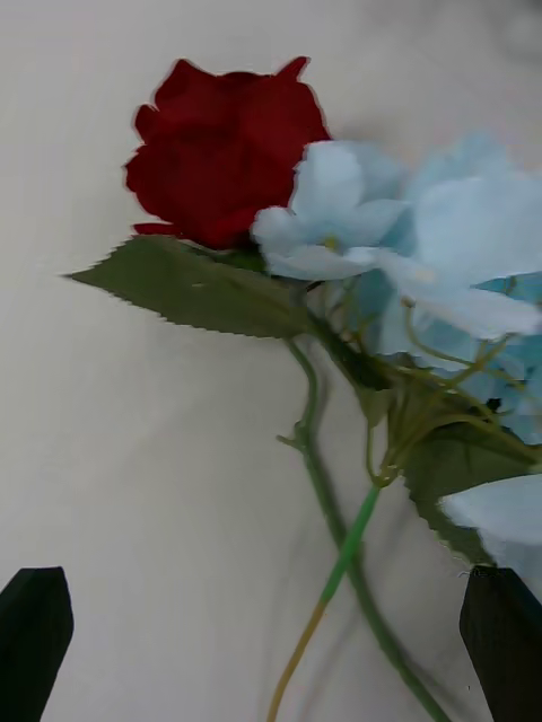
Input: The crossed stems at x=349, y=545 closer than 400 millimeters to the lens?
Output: Yes.
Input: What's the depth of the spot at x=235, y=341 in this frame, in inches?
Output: 8.3 inches.
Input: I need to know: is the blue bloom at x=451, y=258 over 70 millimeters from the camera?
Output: Yes.
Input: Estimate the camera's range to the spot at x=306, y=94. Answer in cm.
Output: 15.8 centimeters.
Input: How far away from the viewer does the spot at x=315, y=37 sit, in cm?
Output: 21.6 centimeters.
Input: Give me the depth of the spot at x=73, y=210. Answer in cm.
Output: 23.2 centimeters.
